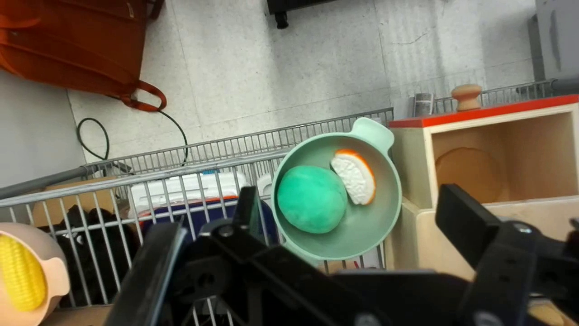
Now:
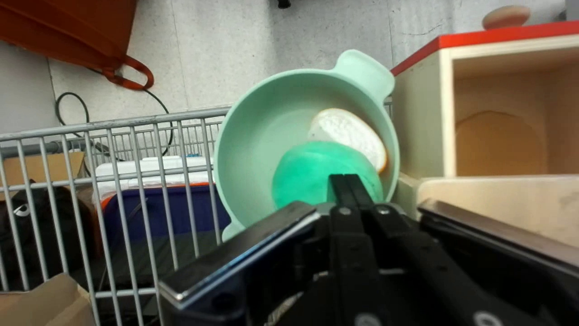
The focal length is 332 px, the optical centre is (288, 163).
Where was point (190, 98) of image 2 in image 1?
[201, 115]
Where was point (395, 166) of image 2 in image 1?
[398, 193]
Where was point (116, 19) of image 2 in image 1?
[130, 49]
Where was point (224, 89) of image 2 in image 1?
[232, 105]
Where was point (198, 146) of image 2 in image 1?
[213, 161]
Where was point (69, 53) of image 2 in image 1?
[92, 86]
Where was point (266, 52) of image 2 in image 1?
[268, 68]
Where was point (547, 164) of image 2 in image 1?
[507, 186]
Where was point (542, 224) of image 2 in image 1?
hidden
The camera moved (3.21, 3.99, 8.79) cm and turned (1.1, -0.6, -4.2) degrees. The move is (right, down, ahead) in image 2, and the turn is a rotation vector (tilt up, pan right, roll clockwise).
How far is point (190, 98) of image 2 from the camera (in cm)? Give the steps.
Match in image 1: (201, 115)
Lens distortion: small
Corrected for the turn = (201, 115) rotated by (-1.1, 0.6, 4.2) degrees = (208, 116)
Shift in x = 208 − 190 = 18 px
Pixels from centre = 208 − 288 = -80 px
Depth = (focal length × move right − pixels from centre × move ahead) / shift = (332 × 3.21 − (-80) × 8.79) / 18 = (1065.72 − (-703.2)) / 18 = 1768.92 / 18 = 98.3 cm
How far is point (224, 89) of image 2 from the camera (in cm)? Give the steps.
Match in image 1: (232, 105)
Lens distortion: small
Corrected for the turn = (232, 105) rotated by (-1.1, 0.6, 4.2) degrees = (240, 108)
Shift in y = 108 − 89 = 19 px
Pixels from centre = 108 − 163 = -55 px
Depth = (focal length × move down − pixels from centre × move ahead) / shift = (332 × 3.99 − (-55) × 8.79) / 19 = (1324.68 − (-483.45)) / 19 = 1808.13 / 19 = 95.2 cm
